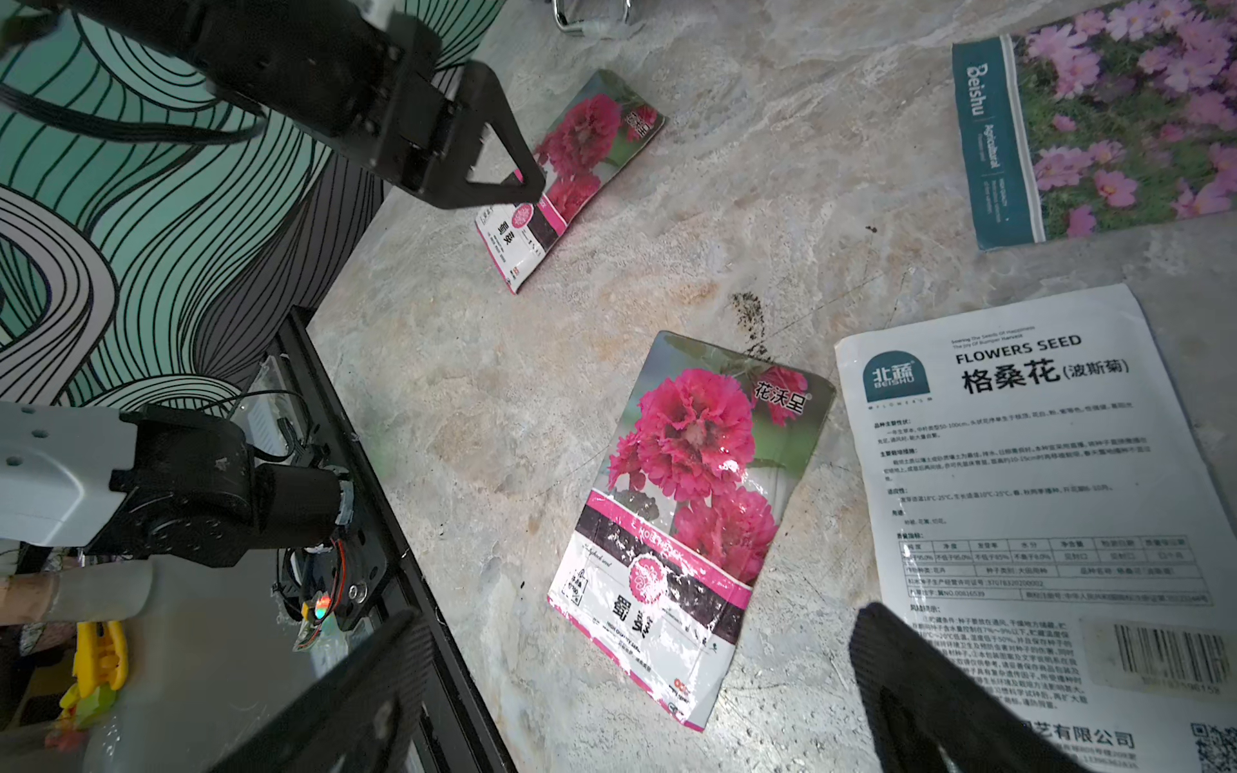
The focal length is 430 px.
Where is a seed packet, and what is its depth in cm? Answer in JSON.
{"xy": [723, 417], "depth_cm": 24.6}
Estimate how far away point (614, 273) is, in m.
0.314
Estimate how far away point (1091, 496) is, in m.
0.169
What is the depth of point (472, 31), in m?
0.515
